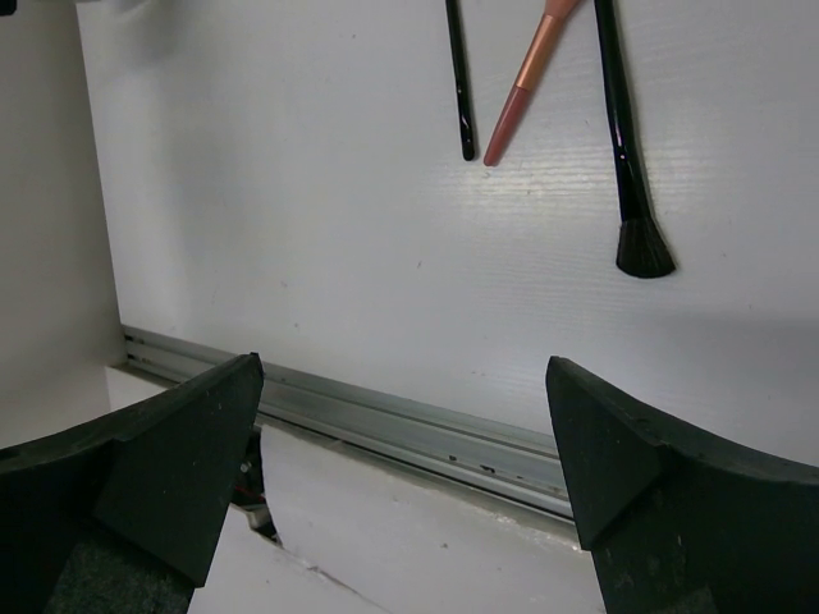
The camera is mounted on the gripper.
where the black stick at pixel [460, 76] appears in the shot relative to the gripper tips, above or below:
above
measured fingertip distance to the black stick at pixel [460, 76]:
0.240 metres
